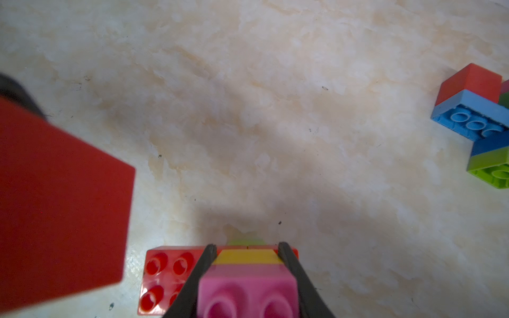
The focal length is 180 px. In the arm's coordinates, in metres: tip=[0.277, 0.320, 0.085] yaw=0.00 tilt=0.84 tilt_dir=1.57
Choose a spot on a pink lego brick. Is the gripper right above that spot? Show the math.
Pink lego brick: at (253, 290)
Where the gripper would land: (249, 254)
Offset right in the picture: about 0.001 m
Offset up in the picture: about -0.005 m
Picture right, in the arm's axes = (cos(yaw), sin(yaw)) = (cos(0.00), sin(0.00)) = (1.000, 0.000)
Picture up, in the arm's axes = (-sin(yaw), cos(yaw)) = (0.000, 1.000)
Move = offset right * picture right + offset up * picture up = 0.001 * (1.000, 0.000) + (-0.005) * (0.000, 1.000) = (0.001, -0.005) m
Target = tip + move = (0.277, 0.320) + (0.001, -0.005) = (0.278, 0.315) m
Length of the move = sqrt(0.001^2 + (-0.005)^2) = 0.005 m
Lined up (within 0.02 m)? 0.005 < 0.02, so yes
